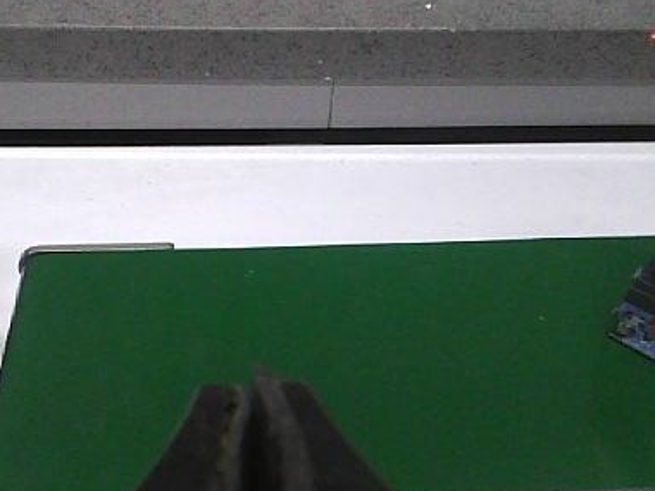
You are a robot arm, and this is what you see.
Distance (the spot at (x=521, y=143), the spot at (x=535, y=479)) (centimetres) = 35
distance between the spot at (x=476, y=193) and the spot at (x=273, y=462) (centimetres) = 51
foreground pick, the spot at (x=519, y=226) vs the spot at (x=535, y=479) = spot at (x=535, y=479)
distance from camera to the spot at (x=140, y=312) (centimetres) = 40
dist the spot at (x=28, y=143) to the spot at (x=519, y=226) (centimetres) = 36
